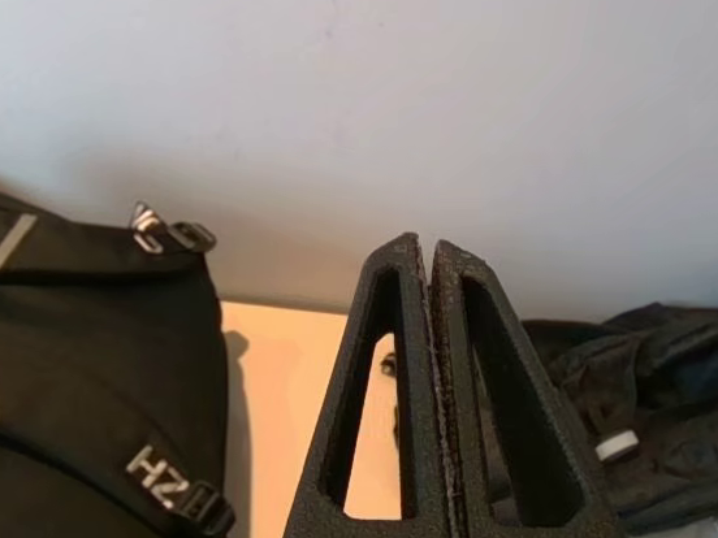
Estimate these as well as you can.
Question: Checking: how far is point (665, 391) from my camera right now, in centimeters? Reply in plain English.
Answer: Point (665, 391) appears at a camera distance of 67.3 cm.

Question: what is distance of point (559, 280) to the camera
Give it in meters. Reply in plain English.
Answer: The distance from the camera to point (559, 280) is 0.761 m.

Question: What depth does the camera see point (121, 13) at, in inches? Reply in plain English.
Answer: Seen from the camera, point (121, 13) lies at a depth of 25.2 in.

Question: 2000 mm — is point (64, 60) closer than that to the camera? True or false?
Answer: True

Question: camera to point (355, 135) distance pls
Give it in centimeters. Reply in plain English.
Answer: The estimated depth of point (355, 135) from the camera is 68.7 cm.

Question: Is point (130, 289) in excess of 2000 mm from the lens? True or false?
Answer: False

